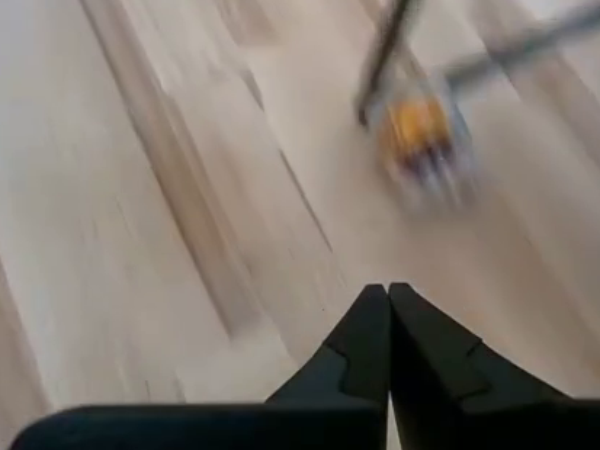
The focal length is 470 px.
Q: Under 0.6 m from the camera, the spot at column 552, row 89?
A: Yes.
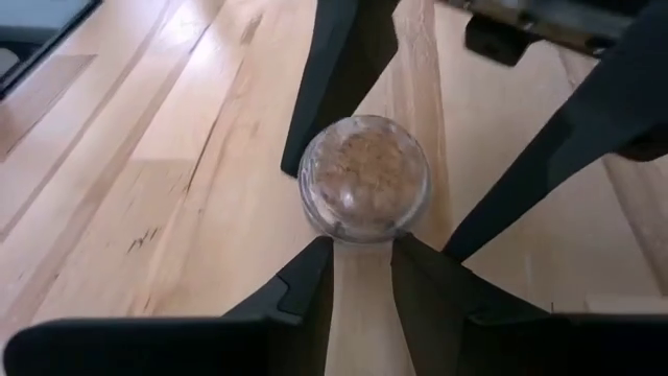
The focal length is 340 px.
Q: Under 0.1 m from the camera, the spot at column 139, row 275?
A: No.
